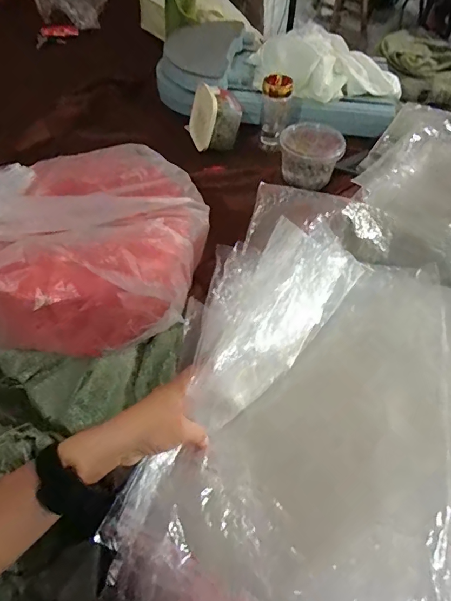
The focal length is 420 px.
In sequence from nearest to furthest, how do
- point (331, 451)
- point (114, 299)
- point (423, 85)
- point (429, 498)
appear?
point (429, 498) < point (331, 451) < point (114, 299) < point (423, 85)

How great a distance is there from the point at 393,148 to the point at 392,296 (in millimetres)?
413

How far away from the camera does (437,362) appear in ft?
1.458

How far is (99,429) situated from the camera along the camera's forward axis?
0.385m

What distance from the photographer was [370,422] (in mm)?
430

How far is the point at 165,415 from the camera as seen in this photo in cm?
39.6

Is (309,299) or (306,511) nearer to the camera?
(306,511)

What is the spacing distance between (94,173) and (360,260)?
1.153ft

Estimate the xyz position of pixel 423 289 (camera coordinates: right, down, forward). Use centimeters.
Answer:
(22.7, -1.3, 48.7)

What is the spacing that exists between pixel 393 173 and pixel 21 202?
60.2 cm

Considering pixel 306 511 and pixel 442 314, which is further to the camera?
pixel 442 314

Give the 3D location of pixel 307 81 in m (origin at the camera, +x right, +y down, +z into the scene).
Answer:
(0.162, -0.431, 0.832)

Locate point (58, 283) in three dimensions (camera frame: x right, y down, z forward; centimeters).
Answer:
(-18.1, -1.8, 45.7)

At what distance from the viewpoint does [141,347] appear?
20.51 inches

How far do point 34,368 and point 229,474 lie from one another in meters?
0.277

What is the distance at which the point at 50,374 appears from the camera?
0.526 m

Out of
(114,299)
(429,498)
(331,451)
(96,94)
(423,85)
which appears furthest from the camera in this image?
(423,85)

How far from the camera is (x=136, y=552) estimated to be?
0.387m

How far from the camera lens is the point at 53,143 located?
0.838 m

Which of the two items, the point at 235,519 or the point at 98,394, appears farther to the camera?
the point at 98,394

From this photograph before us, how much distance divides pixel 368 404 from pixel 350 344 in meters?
0.070

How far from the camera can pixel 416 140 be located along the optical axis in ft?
2.577

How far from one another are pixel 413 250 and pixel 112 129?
2.155 ft
